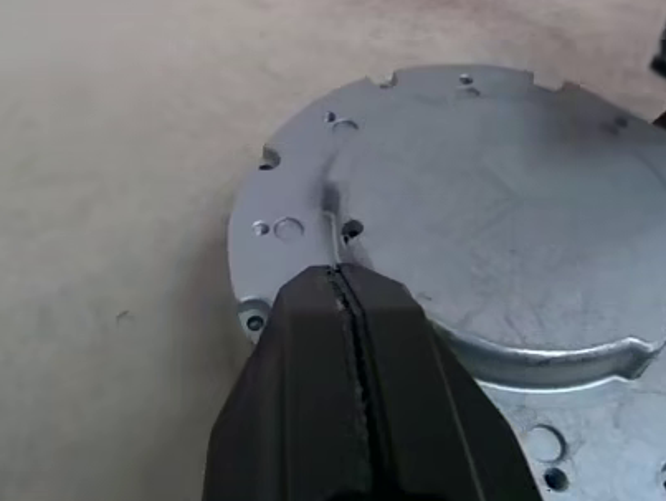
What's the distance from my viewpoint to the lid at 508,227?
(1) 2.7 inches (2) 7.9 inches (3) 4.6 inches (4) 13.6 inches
(3)
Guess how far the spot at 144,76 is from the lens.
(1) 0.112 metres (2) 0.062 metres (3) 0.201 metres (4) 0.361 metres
(3)
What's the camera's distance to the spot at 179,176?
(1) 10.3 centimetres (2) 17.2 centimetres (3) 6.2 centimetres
(2)
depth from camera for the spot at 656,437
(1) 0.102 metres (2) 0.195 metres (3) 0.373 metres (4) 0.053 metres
(1)
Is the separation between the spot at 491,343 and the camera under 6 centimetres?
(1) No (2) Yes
(1)
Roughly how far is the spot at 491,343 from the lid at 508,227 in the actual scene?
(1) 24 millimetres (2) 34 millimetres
(1)
